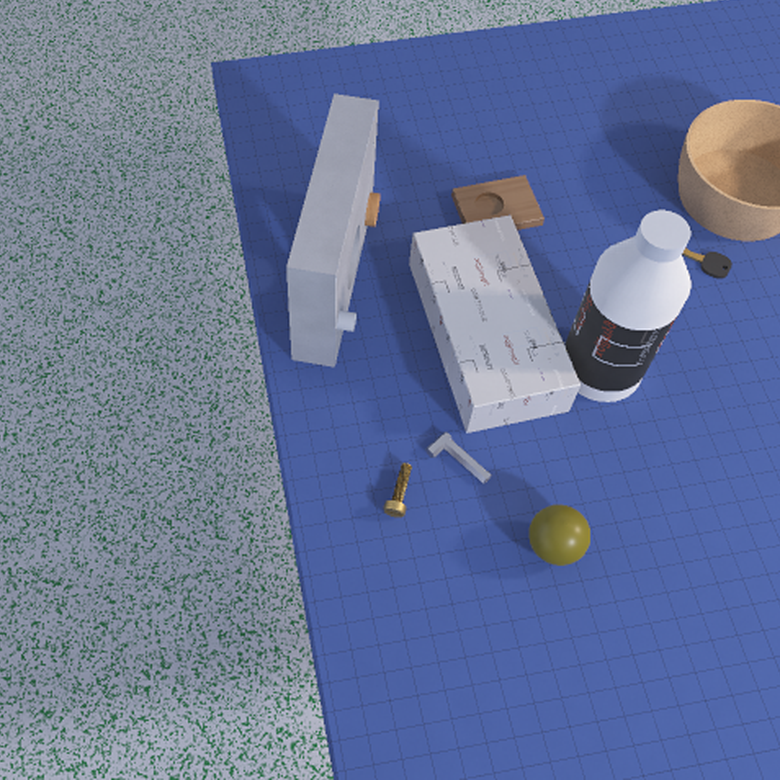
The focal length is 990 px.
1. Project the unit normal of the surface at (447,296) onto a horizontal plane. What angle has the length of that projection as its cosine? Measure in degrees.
Approximately 89 deg
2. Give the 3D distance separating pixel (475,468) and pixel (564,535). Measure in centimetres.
Approximately 8 centimetres
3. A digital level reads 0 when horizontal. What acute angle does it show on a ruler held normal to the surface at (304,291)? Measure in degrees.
Approximately 0 deg
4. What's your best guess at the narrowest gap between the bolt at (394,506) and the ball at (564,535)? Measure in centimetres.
Approximately 8 centimetres
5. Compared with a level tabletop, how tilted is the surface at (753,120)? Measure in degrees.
Approximately 83 deg
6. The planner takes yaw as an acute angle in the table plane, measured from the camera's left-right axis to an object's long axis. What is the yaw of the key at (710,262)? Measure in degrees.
Approximately 30 deg
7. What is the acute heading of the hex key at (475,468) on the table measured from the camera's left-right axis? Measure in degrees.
Approximately 44 deg
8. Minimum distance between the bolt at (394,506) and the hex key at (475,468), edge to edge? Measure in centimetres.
Approximately 2 centimetres
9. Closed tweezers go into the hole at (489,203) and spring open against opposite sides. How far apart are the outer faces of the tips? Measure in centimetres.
Approximately 2 centimetres
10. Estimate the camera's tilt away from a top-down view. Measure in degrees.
Approximately 30 deg
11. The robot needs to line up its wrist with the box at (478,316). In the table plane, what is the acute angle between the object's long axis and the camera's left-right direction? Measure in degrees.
Approximately 75 deg
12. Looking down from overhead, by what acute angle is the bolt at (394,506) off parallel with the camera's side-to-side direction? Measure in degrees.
Approximately 76 deg
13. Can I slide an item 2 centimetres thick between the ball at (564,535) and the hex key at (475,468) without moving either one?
Yes
